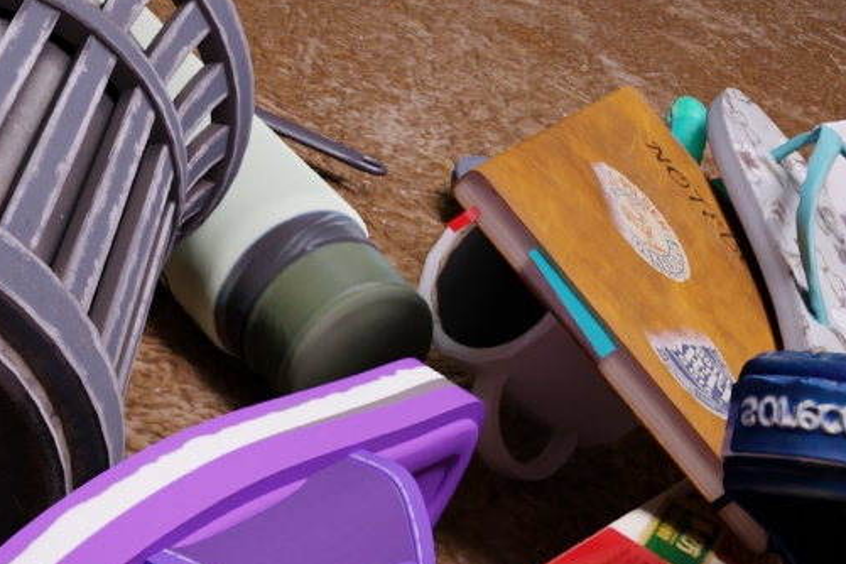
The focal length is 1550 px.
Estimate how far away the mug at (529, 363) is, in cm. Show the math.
Edge pixels: (452, 219), (618, 441)
True size ≈ 11.3 cm
Apparent size = √((618 − 452)² + (441 − 219)²) = 277 px
Depth = focal length × true size / apparent size = 1550 × 11.3 / 277 = 63.2 cm
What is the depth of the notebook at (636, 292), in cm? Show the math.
Edge pixels: (460, 176), (767, 546)
True size ≈ 18.9 cm
Apparent size = √((767 − 460)² + (546 − 176)²) = 481 px
Depth = focal length × true size / apparent size = 1550 × 18.9 / 481 = 60.9 cm
